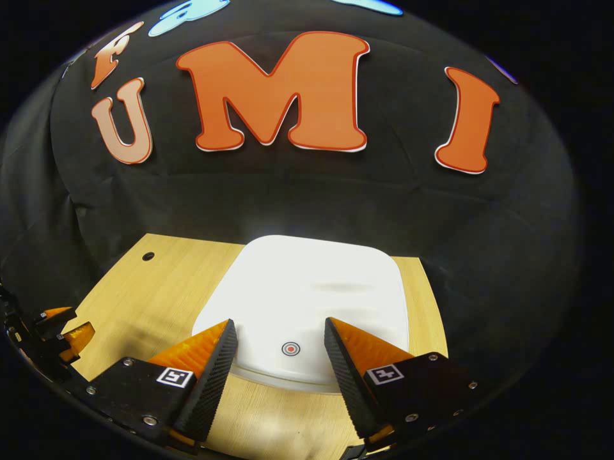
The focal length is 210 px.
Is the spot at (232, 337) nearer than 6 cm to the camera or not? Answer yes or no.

No.

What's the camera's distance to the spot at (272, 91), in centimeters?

Around 24.1 cm.

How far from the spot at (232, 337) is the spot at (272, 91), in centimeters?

Around 35.2 cm.

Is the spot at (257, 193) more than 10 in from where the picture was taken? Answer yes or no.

Yes.

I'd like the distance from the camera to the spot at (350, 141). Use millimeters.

Around 297 mm.

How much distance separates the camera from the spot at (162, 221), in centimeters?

Around 51.4 cm.

